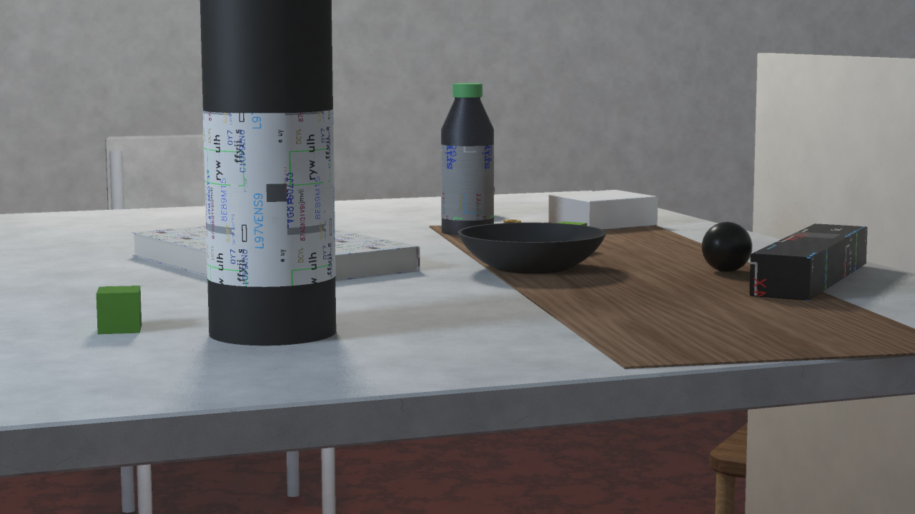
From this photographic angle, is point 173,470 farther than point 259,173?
Yes

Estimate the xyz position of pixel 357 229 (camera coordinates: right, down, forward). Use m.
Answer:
(-0.104, -0.029, 1.606)

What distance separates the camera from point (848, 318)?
1116 mm

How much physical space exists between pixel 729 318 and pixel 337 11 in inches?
138.99

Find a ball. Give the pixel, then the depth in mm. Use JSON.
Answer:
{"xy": [727, 246], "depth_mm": 1298}

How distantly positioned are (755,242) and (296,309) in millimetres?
621

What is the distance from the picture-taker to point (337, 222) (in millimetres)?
1663

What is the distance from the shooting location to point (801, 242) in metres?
1.26

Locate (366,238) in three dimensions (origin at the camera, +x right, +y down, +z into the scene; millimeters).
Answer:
(-82, -17, 1383)

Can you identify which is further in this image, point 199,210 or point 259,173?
point 199,210

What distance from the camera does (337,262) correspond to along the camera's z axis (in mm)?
1288

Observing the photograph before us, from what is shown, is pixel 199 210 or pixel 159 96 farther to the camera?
pixel 159 96

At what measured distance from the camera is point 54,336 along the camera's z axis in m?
1.06

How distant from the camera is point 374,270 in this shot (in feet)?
4.30

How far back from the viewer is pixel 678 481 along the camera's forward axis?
372.4 cm

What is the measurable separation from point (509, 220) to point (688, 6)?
11.152 ft

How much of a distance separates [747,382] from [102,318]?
17.34 inches

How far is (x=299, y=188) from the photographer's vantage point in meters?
1.02
